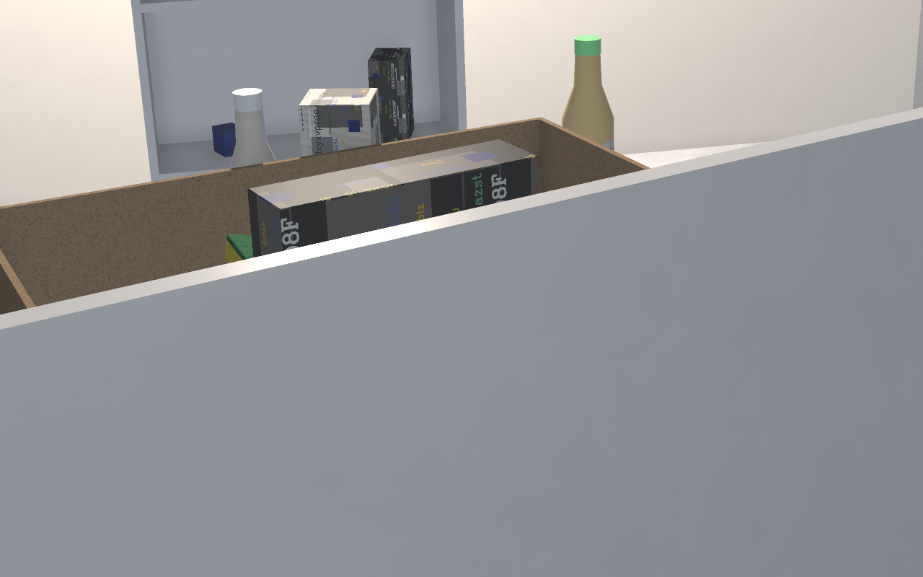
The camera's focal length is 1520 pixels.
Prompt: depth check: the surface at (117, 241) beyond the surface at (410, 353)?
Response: Yes.

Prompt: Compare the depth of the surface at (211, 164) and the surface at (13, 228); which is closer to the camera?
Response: The surface at (13, 228).

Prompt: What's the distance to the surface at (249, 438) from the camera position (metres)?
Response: About 0.9 m.

